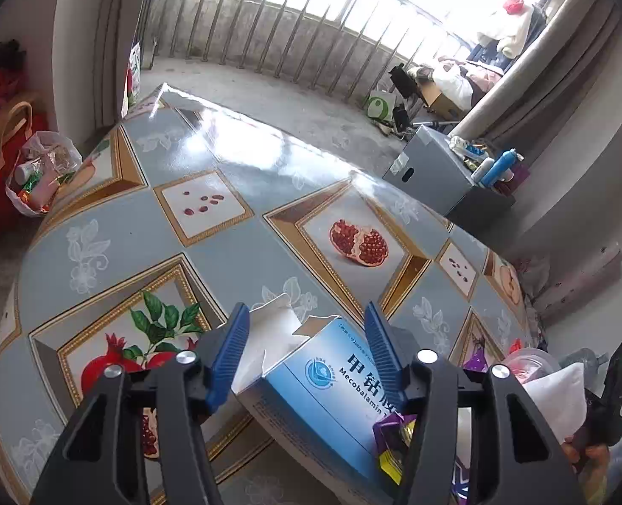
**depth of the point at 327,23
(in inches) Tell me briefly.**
52.3 inches from the camera.

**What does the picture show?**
A gripper's black and blue jaws reach over a table covered in a pomegranate-patterned cloth, with an open box and some wrapped items near the front.

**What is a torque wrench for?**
It tightens bolts or nuts to a set amount of turning force.

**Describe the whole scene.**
A table with a shiny grey, pomegranate-patterned cover fills most of the view, with an open carton and colourful wrappers at the front edge. Behind it are a bare floor, a railing letting in bright light, and a grey curtain on the right. Bags and assorted household items are piled around the sides.

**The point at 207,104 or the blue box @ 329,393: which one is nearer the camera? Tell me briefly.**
The blue box @ 329,393 is in front.

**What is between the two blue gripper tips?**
An open blue and white box

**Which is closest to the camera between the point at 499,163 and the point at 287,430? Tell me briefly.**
The point at 287,430 is the nearer one.

